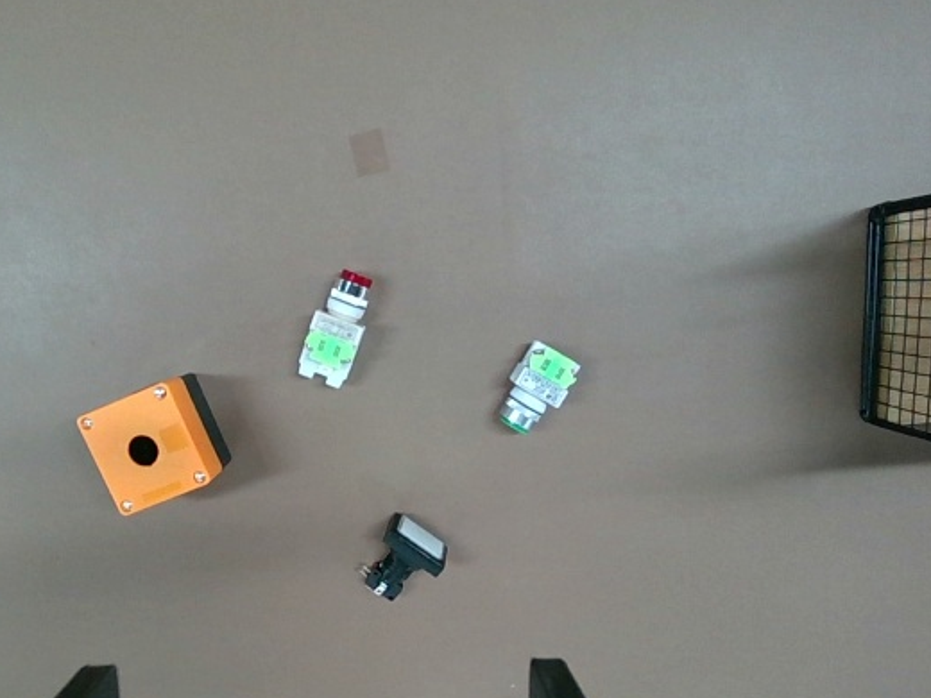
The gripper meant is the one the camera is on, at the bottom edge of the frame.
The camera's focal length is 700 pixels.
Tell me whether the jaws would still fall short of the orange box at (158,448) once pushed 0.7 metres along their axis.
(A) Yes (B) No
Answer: (B) No
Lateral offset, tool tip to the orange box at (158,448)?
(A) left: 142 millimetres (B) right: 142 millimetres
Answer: (A) left: 142 millimetres
